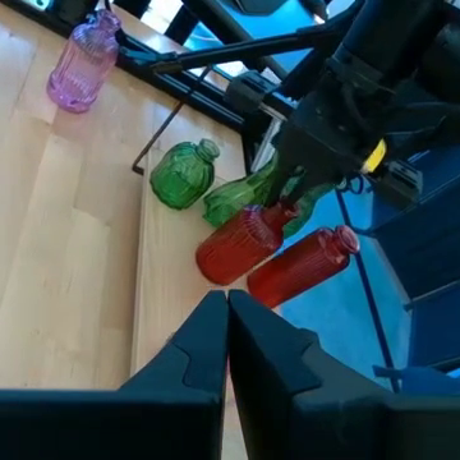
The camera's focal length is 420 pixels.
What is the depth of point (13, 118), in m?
0.486
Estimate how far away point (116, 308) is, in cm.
44.0
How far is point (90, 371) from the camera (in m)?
0.390
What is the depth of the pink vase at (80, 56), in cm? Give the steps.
Real size ≈ 6.1 cm
Opposite edges: (64, 48), (109, 71)
Size in pixels = √((109 - 64)² + (71 - 48)²) = 51 px
Distance from the camera = focal length · real size / size in pixels = 420 · 6.1 / 51 = 50.2 cm
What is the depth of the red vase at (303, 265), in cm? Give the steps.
Real size ≈ 4.7 cm
Opposite edges: (292, 247), (315, 283)
Size in pixels = √((315 - 292)² + (283 - 247)²) = 43 px
Distance from the camera = focal length · real size / size in pixels = 420 · 4.7 / 43 = 45.9 cm
